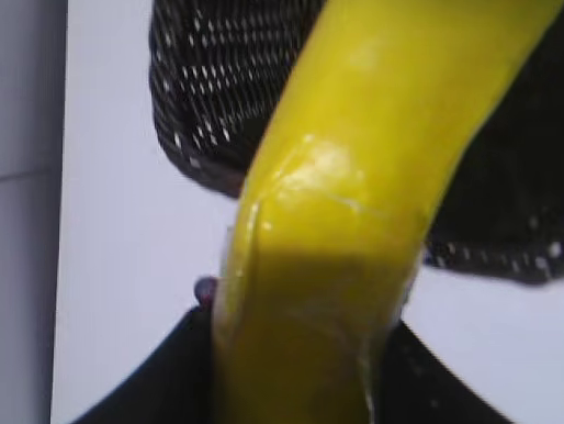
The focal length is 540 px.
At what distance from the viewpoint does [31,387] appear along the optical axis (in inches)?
17.69

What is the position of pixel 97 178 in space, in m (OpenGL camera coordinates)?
(-0.123, 0.022, -0.360)

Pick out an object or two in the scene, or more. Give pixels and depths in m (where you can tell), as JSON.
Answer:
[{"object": "basket", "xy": [204, 82]}, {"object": "banana", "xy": [368, 203], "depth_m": 0.084}]

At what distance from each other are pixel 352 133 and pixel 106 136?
296mm

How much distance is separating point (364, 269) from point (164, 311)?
30.0cm

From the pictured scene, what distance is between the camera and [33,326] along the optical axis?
0.434 meters

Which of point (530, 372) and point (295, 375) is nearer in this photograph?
point (295, 375)

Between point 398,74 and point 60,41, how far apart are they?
0.343 m

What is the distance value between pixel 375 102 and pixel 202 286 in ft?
0.926

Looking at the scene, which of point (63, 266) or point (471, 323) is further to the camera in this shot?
point (63, 266)

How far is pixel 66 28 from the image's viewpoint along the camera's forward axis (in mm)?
361

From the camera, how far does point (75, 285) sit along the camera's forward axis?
38.9cm

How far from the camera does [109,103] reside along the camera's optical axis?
0.343m

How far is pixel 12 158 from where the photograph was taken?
404mm

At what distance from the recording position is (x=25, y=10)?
14.64 inches

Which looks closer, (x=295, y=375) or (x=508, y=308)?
(x=295, y=375)

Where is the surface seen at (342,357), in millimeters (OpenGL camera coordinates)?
(10, -24, -91)

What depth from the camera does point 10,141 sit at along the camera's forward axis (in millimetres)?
401
